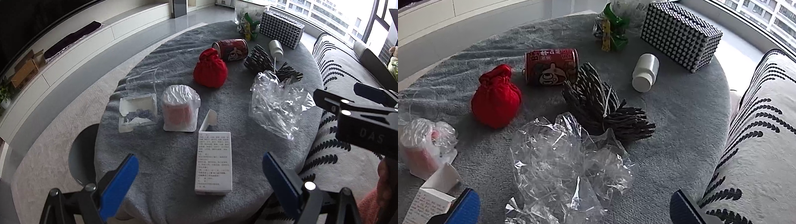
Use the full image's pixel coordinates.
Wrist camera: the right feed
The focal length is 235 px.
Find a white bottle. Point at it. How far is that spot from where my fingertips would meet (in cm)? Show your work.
Where the fingertips would meet: at (576, 191), depth ≈ 12.9 cm
White bottle: at (645, 72), depth ≈ 41.4 cm
Forward = object depth − fingertip depth = 41.4 − 12.9 = 28.5 cm
Right of the fingertips ≈ 13.1 cm
Down from the fingertips ≈ -13.7 cm
Total distance = √(forward² + right² + down²) = √(28.5² + 13.1² + (-13.7)²) = 34.2 cm
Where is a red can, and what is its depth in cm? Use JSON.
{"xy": [552, 67], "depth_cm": 37.9}
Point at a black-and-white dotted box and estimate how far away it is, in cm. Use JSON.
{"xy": [682, 36], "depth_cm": 48.0}
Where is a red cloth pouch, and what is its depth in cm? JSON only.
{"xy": [496, 101], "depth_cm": 31.3}
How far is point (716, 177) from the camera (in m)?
0.408
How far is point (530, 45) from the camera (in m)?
0.504
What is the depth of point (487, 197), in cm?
26.8
